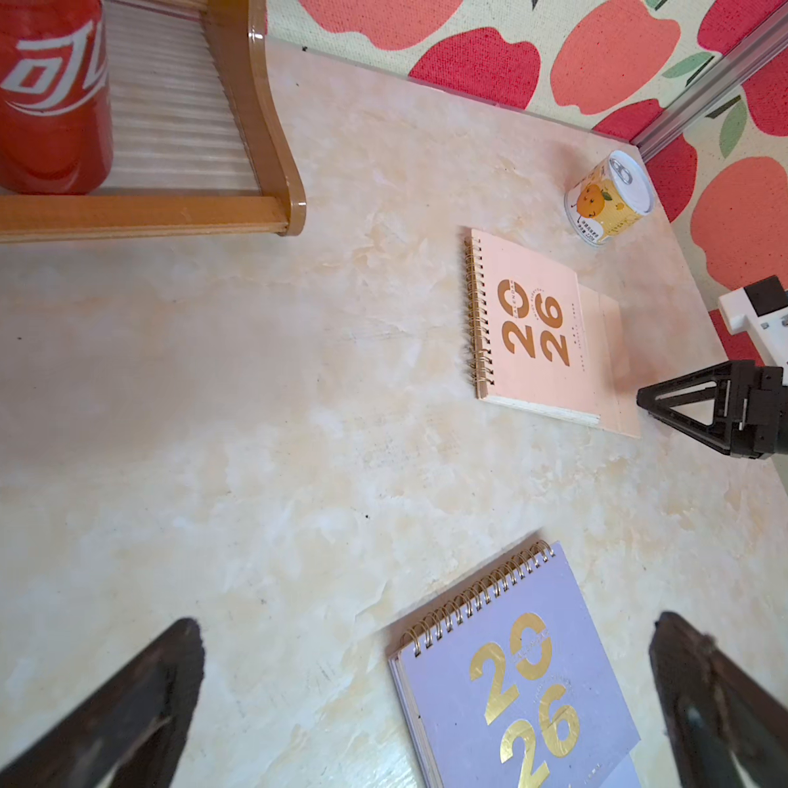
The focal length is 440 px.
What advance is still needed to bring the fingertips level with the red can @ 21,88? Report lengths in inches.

5.4 in

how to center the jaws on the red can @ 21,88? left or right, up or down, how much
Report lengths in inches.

6.1 in to the left / 4.2 in up

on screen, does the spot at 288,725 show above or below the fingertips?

below

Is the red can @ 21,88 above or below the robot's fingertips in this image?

above

